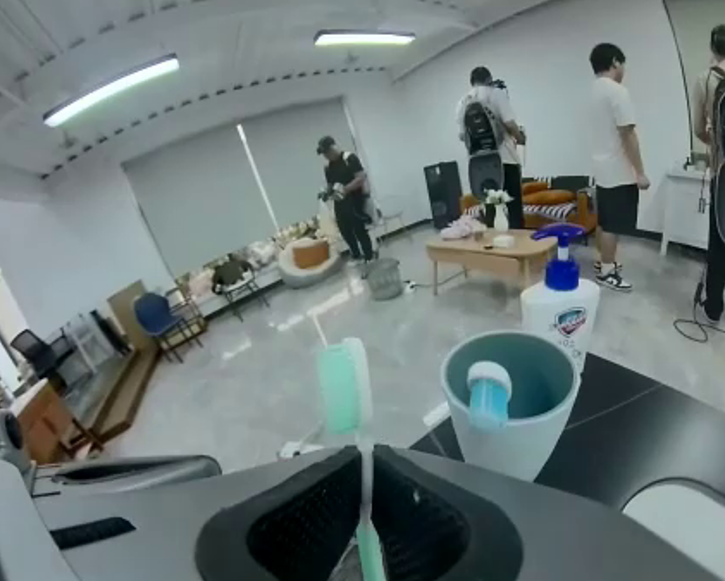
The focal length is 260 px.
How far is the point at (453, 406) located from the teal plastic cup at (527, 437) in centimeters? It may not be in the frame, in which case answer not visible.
From the point at (453, 406) to the teal plastic cup at (527, 437) it is 4 cm.
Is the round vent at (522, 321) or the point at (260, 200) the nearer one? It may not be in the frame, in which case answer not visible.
not visible
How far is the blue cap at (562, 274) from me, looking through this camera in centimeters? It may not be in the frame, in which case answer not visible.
The distance from the camera to the blue cap at (562, 274) is 19 cm.
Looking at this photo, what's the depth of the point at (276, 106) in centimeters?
The point at (276, 106) sits 336 cm from the camera.
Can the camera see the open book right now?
no
